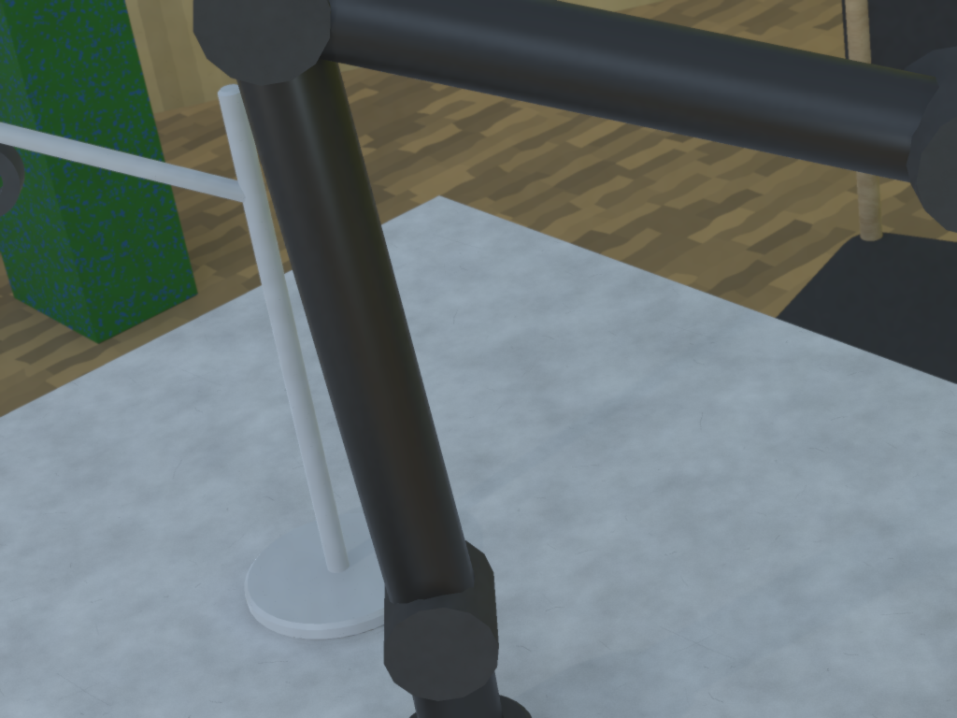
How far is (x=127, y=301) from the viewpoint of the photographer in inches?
144.17

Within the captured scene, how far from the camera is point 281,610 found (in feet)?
4.632

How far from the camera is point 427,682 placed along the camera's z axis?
116.9 centimetres

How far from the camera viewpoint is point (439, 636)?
1.154 meters

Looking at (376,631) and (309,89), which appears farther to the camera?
(376,631)

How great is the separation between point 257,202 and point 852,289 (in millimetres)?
1313

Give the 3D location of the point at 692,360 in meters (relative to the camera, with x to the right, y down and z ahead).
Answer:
(0.175, 0.001, 1.652)

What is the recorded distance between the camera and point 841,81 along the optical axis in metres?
0.938

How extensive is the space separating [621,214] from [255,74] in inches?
111.62

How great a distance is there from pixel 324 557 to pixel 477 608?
1.061 feet

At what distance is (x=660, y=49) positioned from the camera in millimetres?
949

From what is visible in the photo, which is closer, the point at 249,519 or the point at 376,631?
the point at 376,631

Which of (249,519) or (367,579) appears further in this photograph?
(249,519)

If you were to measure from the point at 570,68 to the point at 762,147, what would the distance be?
0.099 meters

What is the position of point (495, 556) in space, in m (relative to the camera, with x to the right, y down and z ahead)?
(0.013, 0.143, 1.454)

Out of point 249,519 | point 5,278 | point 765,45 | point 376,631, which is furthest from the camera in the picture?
point 5,278

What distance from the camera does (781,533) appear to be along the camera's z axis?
142.6 cm

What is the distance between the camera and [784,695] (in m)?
1.275

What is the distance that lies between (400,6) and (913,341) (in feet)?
4.861

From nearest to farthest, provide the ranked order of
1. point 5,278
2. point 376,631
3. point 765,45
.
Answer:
point 765,45 → point 376,631 → point 5,278

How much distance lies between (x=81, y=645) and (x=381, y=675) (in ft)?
0.765

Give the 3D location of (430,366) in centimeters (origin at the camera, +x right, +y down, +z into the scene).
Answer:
(-4.1, 0.6, 171.0)

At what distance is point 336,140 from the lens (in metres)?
1.020
